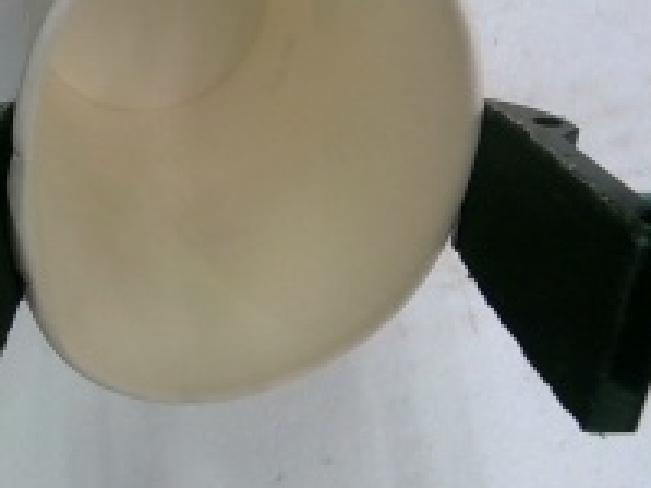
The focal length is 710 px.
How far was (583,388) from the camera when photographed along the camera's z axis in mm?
91

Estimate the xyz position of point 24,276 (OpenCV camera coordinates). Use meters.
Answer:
(-0.039, 0.005, 0.089)

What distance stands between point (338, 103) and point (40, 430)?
0.375 feet

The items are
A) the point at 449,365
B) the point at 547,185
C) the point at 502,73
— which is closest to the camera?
the point at 547,185

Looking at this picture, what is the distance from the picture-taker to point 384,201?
12.0 cm

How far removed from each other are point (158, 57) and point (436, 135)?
0.248 feet

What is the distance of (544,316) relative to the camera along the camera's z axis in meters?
0.096

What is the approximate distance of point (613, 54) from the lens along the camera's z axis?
0.271 m

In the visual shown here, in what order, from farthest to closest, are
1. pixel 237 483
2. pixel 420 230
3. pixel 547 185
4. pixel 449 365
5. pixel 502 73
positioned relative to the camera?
pixel 502 73
pixel 449 365
pixel 237 483
pixel 420 230
pixel 547 185

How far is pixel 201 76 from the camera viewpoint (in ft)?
0.521

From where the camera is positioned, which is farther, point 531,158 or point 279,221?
point 279,221

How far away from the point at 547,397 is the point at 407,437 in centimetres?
4.6

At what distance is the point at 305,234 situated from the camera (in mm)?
128

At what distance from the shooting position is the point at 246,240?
129mm

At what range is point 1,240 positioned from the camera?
0.085 metres

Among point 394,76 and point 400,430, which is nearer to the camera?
point 394,76

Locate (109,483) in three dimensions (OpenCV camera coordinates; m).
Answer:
(-0.055, 0.061, 0.179)

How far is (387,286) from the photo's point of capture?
117 millimetres

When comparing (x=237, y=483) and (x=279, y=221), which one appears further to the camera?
(x=237, y=483)

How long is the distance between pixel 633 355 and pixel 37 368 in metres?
0.143

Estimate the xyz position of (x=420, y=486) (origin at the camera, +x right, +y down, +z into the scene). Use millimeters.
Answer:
(25, 66, 208)

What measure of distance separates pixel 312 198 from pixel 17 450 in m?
0.105

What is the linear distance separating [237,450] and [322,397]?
2.8cm
